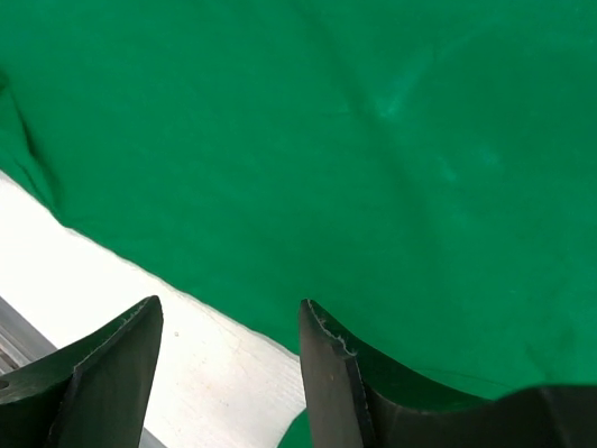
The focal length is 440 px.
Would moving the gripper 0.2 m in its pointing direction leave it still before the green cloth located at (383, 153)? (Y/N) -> N
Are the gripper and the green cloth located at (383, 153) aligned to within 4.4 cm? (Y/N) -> N
